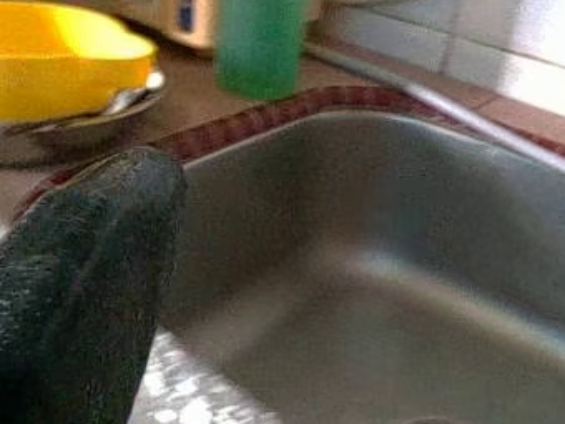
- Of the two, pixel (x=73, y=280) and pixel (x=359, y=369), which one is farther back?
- For pixel (x=73, y=280) versus pixel (x=359, y=369), the deeper object is pixel (x=359, y=369).
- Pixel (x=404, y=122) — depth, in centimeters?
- The picture puts pixel (x=404, y=122) at a depth of 50.3 cm.
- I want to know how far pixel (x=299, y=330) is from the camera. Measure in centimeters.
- Looking through the camera, pixel (x=299, y=330) is about 50.6 cm away.
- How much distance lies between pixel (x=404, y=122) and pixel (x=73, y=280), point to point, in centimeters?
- The straight-line distance between pixel (x=404, y=122) and pixel (x=73, y=280) is 45.6 cm.
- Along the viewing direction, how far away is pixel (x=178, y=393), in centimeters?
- The range from the camera to pixel (x=178, y=393) is 20.5 cm.
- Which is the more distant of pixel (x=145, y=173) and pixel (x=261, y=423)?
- From the camera's viewpoint, the farther of pixel (x=145, y=173) and pixel (x=261, y=423) is pixel (x=261, y=423).
